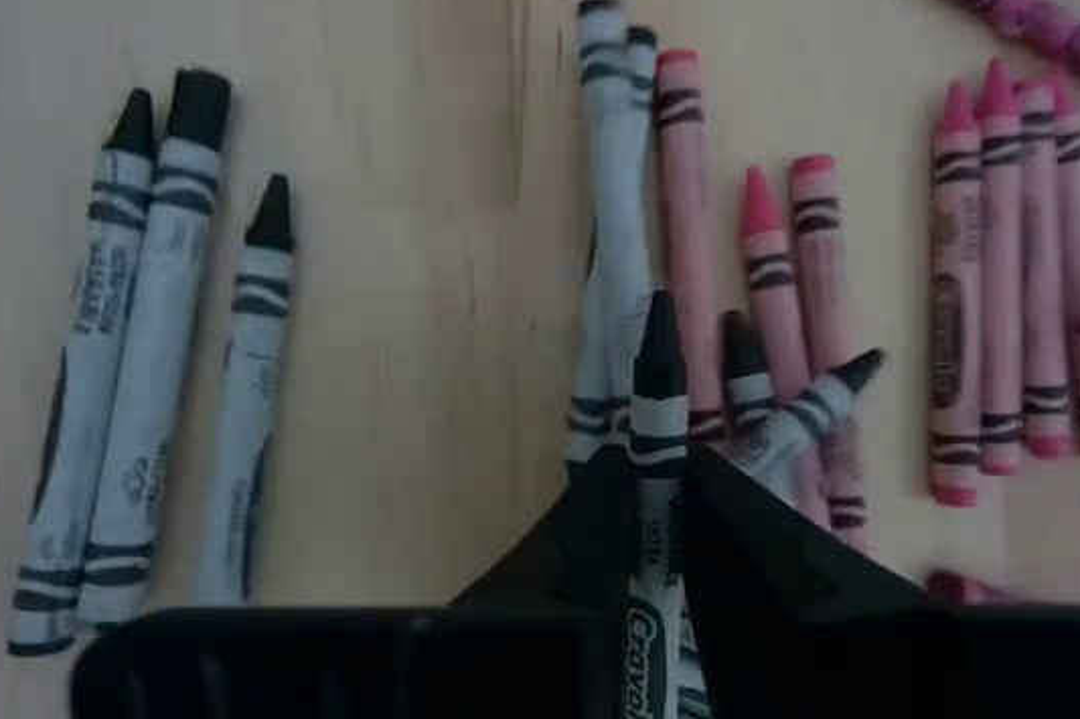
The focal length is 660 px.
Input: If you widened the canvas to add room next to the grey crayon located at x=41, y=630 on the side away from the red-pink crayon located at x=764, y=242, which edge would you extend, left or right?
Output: Left
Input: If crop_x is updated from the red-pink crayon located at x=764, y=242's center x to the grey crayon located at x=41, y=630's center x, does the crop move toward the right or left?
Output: Left
